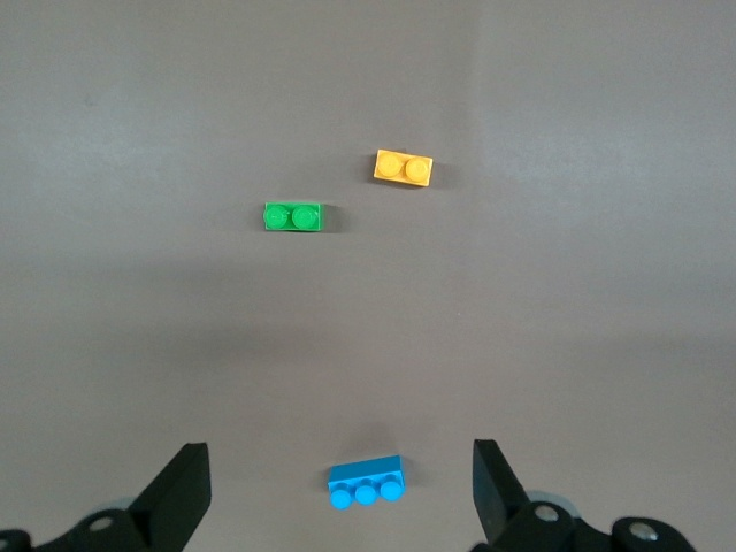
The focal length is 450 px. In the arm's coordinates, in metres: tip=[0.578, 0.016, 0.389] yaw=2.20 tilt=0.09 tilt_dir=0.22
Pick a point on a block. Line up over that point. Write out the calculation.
Block: at (361, 482)
Spot straight below the gripper: (375, 276)
Error right in the image ≈ -0.019 m
Error up in the image ≈ -0.254 m
Image right, in the arm's axes = (cos(yaw), sin(yaw)) = (cos(2.20), sin(2.20)) = (-0.589, 0.808)
Image up, in the arm's axes = (-sin(yaw), cos(yaw)) = (-0.808, -0.589)
Move = error right · image right + error up · image up = -0.019 · (-0.589, 0.808) + (-0.254) · (-0.808, -0.589) = (0.216, 0.134) m
Goal = tip + move = (0.578, 0.016) + (0.216, 0.134) = (0.794, 0.150) m
Distance to move = √(0.216² + 0.134²) = 0.254 m
Already lined up (within 0.02 m)? 0.254 ≥ 0.02, so no
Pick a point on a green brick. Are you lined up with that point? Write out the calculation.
Green brick: at (282, 217)
Spot straight below the gripper: (375, 276)
Error right in the image ≈ -0.100 m
Error up in the image ≈ 0.075 m
Image right, in the arm's axes = (cos(yaw), sin(yaw)) = (cos(2.20), sin(2.20)) = (-0.589, 0.808)
Image up, in the arm's axes = (-sin(yaw), cos(yaw)) = (-0.808, -0.589)
Move = error right · image right + error up · image up = -0.100 · (-0.589, 0.808) + 0.075 · (-0.808, -0.589) = (-0.002, -0.125) m
Goal = tip + move = (0.578, 0.016) + (-0.002, -0.125) = (0.576, -0.109) m
Distance to move = √((-0.002)² + (-0.125)²) = 0.125 m
Lined up (within 0.02 m)? 0.125 ≥ 0.02, so no
